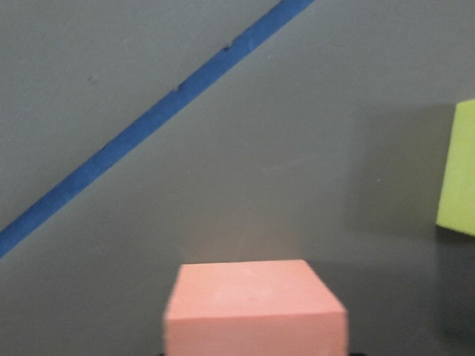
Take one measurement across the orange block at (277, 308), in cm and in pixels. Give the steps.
Physical span: about 6.1 cm
Opposite edges: (166, 308), (344, 308)
Span in pixels = 344 - 166 = 178 px
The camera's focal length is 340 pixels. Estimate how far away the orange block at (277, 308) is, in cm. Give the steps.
Distance from the camera = focal length * physical span / span in pixels = 340 * 6.1 / 178 = 11.7 cm
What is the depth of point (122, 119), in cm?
16.9
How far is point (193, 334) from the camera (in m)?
0.111
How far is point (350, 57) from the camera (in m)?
0.171
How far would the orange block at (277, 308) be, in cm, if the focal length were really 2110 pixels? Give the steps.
Distance from the camera = focal length * physical span / span in pixels = 2110 * 6.1 / 178 = 72.3 cm
